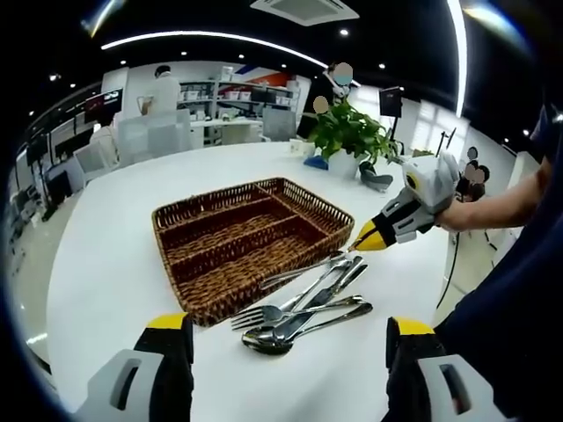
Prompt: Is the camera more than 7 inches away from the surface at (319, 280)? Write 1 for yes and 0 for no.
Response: 1

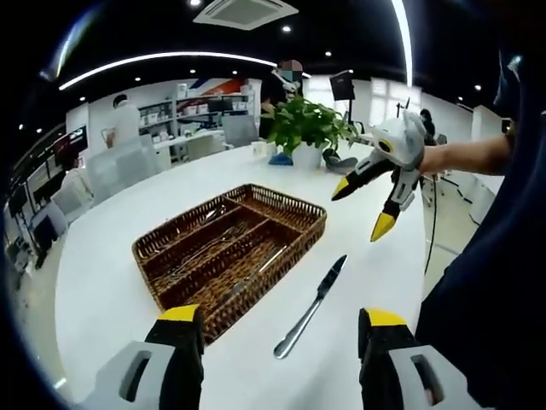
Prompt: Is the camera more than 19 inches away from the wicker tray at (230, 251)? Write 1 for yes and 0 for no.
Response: 0

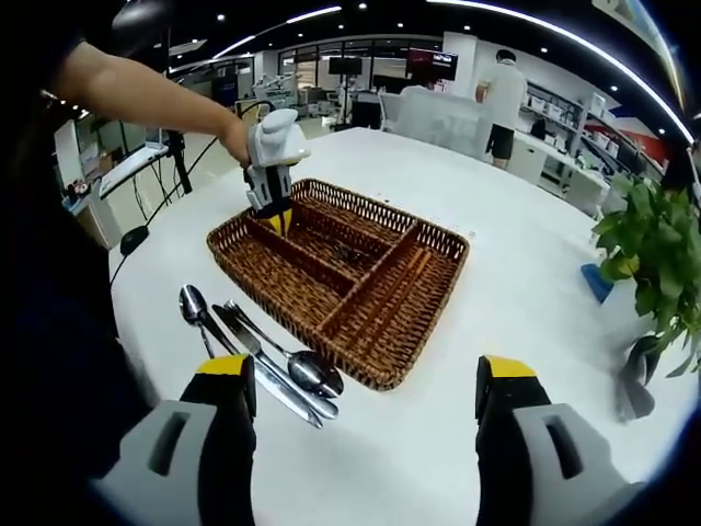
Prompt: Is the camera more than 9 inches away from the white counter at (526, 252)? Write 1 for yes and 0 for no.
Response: 1

